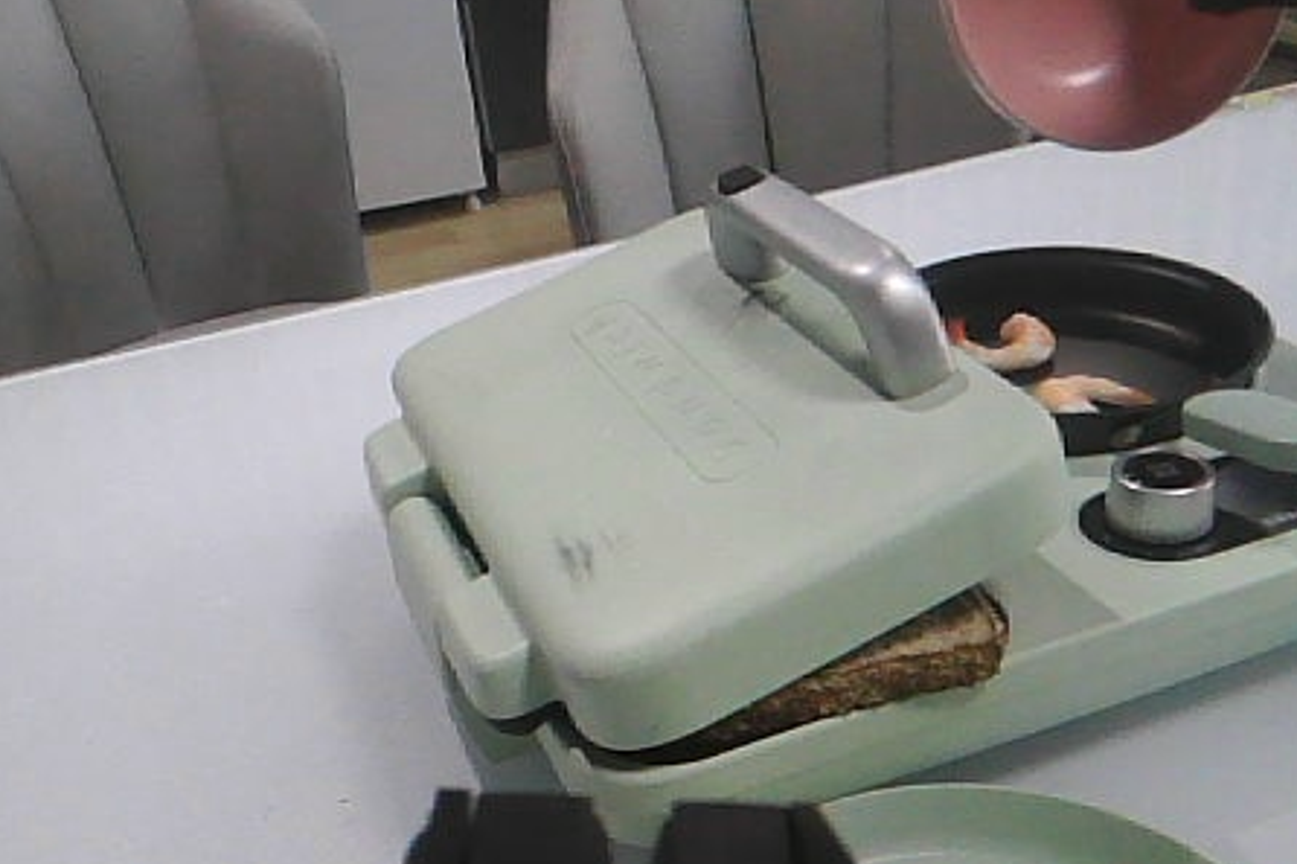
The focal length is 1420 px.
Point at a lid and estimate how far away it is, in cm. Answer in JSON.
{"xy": [693, 496], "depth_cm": 43.0}
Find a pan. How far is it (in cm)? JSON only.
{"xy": [1158, 324], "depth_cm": 61.4}
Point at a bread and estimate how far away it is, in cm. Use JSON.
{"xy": [952, 644], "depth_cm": 41.4}
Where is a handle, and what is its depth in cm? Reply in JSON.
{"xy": [760, 219], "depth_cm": 47.9}
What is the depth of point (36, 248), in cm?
158.6
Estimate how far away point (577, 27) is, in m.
1.307
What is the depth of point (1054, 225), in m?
0.889
